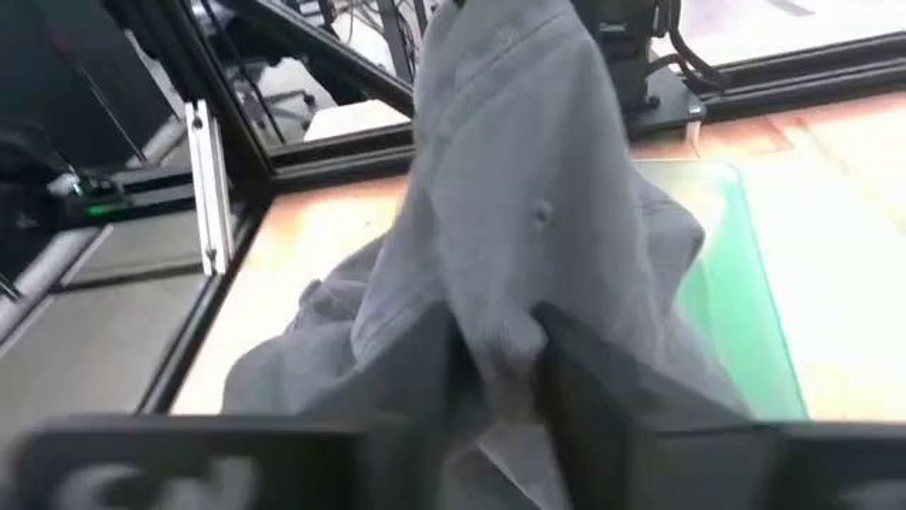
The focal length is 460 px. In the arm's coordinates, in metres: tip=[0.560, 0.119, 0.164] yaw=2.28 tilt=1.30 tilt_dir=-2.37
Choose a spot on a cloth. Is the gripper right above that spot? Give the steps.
Cloth: pixel (524, 184)
Spot straight below the gripper: (496, 329)
Gap right in the picture: about 0.012 m
Gap up in the picture: about 0.012 m
Picture right, in the arm's axes = (cos(yaw), sin(yaw)) = (cos(2.28), sin(2.28)) = (-0.651, 0.759)
Picture up, in the arm's axes = (-sin(yaw), cos(yaw)) = (-0.759, -0.651)
Move = gap right * picture right + gap up * picture up = 0.012 * (-0.651, 0.759) + 0.012 * (-0.759, -0.651) = (-0.017, 0.001) m
Target = tip + move = (0.560, 0.119) + (-0.017, 0.001) = (0.543, 0.120) m
Distance to move = sqrt((-0.017)^2 + 0.001^2) = 0.017 m
Lined up (within 0.02 m)? 0.017 < 0.02, so yes
